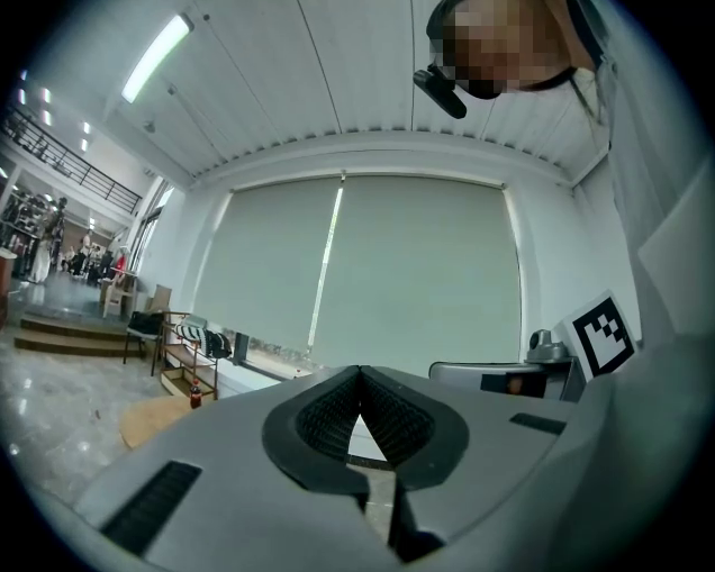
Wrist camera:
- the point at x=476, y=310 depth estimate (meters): 1.24
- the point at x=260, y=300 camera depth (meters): 1.58
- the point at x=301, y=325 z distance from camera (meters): 1.45
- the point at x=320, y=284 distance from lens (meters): 1.51
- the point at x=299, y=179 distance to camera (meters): 1.87
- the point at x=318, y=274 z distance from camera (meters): 1.53
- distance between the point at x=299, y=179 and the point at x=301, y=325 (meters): 1.76
